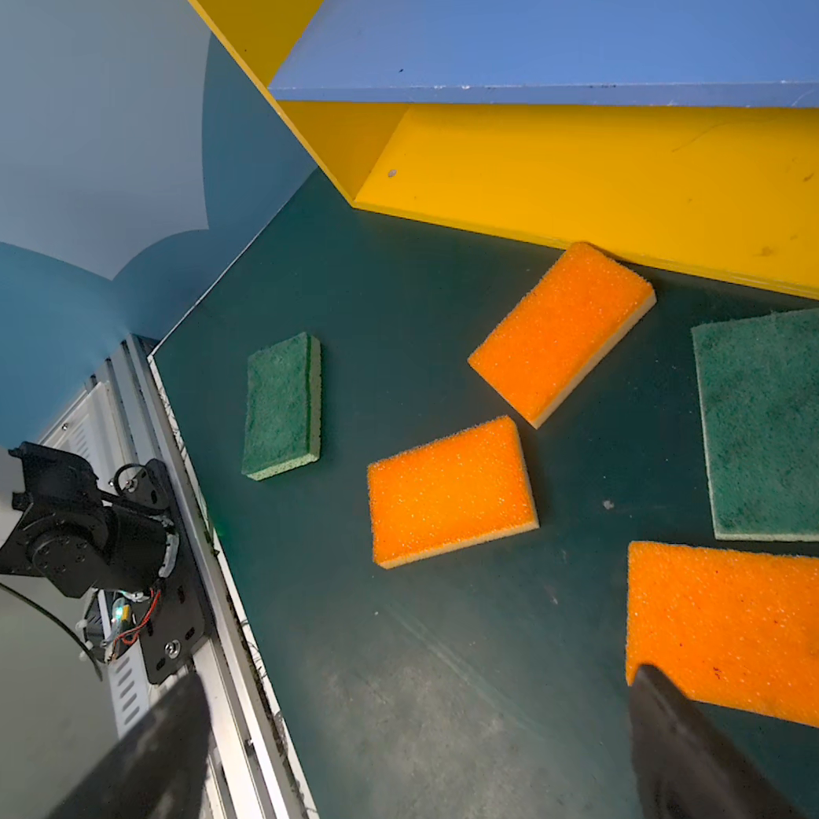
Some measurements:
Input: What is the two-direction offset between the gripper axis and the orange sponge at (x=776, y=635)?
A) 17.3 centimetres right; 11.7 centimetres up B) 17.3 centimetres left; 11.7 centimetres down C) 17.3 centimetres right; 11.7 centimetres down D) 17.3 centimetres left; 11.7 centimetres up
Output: C
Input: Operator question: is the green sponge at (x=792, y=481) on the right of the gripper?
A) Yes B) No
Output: A
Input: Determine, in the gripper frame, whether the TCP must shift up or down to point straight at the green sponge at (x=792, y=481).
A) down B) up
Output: A
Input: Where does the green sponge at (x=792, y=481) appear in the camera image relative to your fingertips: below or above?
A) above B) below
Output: A
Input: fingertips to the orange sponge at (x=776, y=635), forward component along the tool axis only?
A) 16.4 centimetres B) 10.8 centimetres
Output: B
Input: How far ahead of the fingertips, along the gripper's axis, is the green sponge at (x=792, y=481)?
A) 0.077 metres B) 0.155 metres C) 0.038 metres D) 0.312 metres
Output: B
